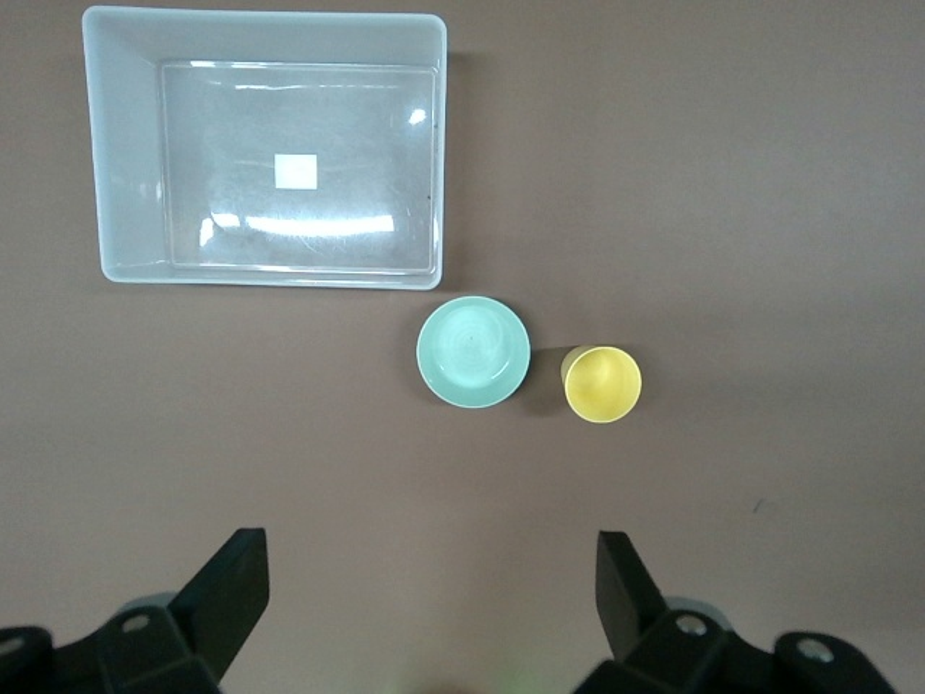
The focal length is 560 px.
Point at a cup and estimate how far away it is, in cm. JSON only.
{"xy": [600, 385], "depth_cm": 59.9}
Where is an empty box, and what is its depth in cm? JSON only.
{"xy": [125, 174], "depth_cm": 54.3}
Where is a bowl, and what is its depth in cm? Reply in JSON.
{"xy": [473, 352], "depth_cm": 63.6}
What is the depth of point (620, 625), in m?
0.125
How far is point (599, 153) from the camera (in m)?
0.600
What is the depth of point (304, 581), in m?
0.680
